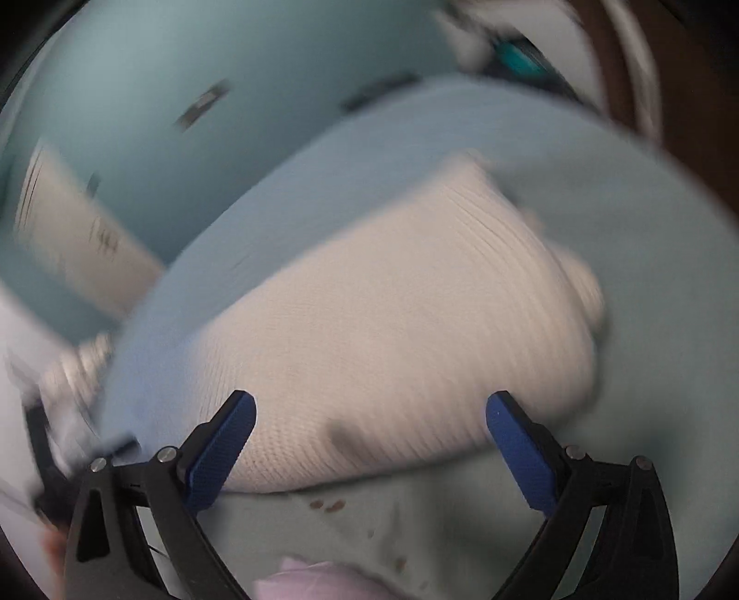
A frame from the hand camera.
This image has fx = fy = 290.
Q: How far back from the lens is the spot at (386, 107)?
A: 67.2 centimetres
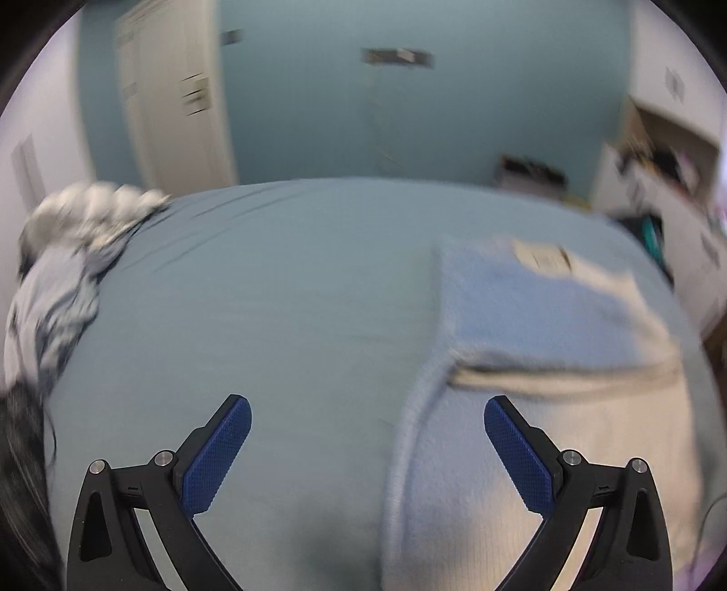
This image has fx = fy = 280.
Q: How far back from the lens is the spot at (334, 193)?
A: 65.7 centimetres
